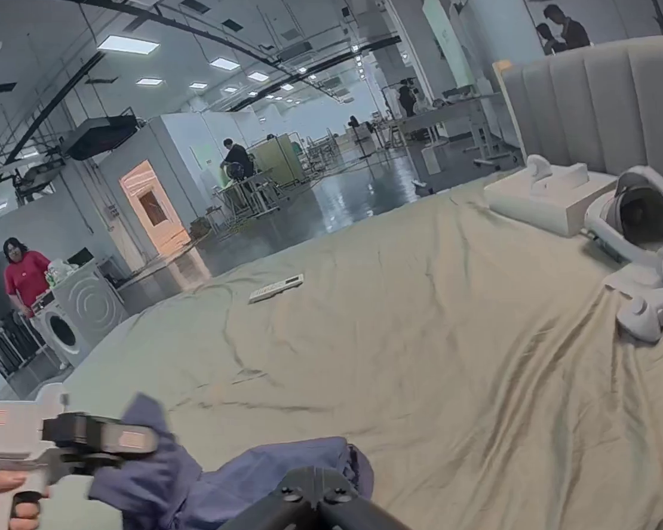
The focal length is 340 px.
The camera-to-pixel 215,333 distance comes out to eight hundred thirteen millimetres.
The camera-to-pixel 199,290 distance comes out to one thousand two hundred eighty-seven millimetres.
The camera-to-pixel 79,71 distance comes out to three thousand nine hundred seven millimetres.
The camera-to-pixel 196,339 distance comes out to eight hundred thirty-six millimetres.
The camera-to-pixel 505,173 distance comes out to one thousand one hundred seven millimetres.
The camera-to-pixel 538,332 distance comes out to three hundred ninety-nine millimetres.
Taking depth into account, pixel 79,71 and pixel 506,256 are six thousand two hundred thirty-one millimetres apart.
